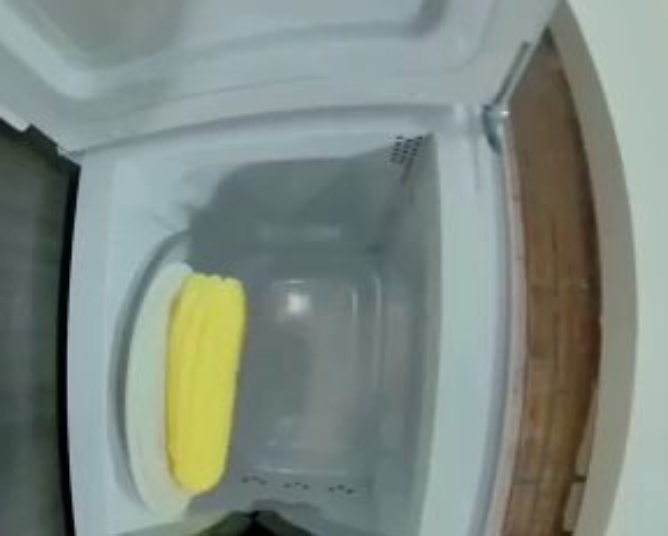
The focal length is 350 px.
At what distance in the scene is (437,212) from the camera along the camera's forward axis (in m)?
0.180

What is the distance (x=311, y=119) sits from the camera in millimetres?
179

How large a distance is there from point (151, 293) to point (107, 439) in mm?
89

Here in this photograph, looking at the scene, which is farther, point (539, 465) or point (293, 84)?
point (539, 465)

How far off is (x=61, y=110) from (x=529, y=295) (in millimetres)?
734

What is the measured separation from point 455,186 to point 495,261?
41mm

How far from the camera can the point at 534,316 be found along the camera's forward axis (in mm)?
649

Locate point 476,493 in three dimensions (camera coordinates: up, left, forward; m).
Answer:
(-0.104, -0.075, 0.147)

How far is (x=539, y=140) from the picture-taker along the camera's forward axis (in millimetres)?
717

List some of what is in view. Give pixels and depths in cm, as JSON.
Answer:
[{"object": "yellow corn", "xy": [202, 379], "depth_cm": 20.4}]

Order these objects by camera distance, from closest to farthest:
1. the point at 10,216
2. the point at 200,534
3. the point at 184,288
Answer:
the point at 200,534 < the point at 10,216 < the point at 184,288

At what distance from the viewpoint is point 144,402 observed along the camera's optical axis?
0.171m

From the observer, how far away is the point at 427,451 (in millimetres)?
156

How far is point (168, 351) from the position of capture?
0.647 ft

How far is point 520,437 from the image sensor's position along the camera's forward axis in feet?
1.986

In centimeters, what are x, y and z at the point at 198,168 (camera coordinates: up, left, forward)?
(6.5, 8.1, 20.8)

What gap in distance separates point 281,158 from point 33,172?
0.473ft

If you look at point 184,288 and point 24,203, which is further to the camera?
point 184,288
